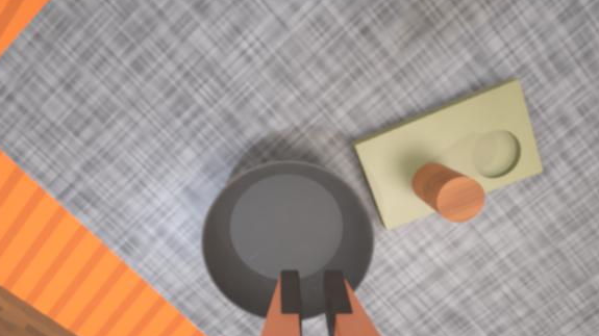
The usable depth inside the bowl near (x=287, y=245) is 2.9 cm.
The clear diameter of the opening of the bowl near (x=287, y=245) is 11.1 cm.
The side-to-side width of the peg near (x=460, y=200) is 2.8 cm.
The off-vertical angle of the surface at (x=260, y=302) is 21°.
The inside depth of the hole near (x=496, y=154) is 0.5 cm.
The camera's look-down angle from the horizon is 77°.
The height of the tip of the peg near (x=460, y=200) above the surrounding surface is 4.1 cm.
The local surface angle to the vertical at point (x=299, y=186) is 90°.
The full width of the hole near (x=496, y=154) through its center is 3.4 cm.
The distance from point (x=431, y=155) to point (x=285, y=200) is 10.4 cm.
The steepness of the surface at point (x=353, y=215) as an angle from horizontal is 54°.
